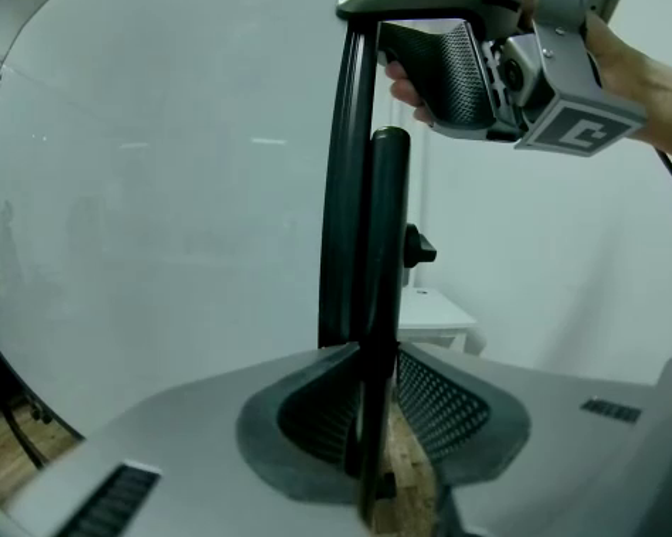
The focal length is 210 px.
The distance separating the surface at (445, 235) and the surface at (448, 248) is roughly 0.1 meters.
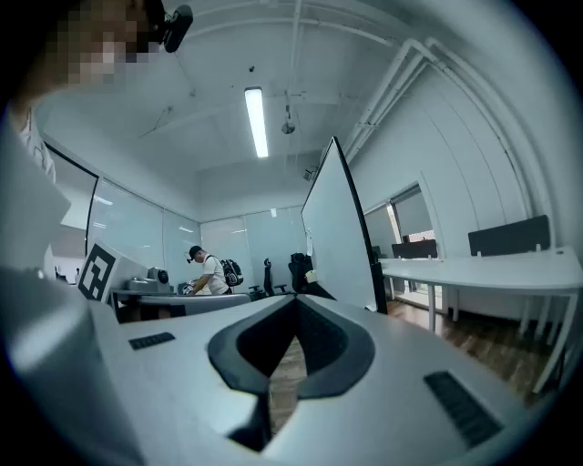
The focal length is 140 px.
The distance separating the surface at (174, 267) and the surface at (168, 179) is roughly 1.7 meters.
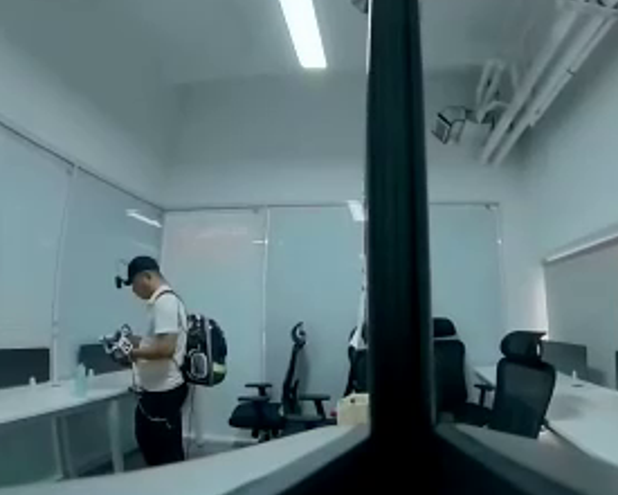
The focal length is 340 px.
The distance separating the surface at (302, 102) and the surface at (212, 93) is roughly 1.1 meters.
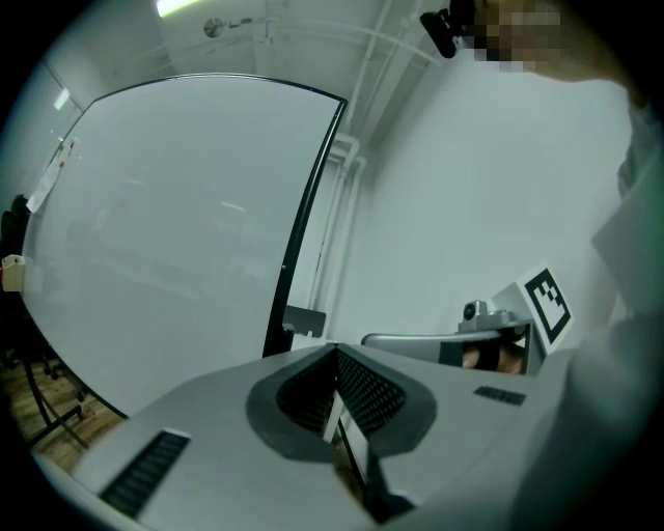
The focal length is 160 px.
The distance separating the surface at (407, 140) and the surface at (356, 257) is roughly 1.4 meters.
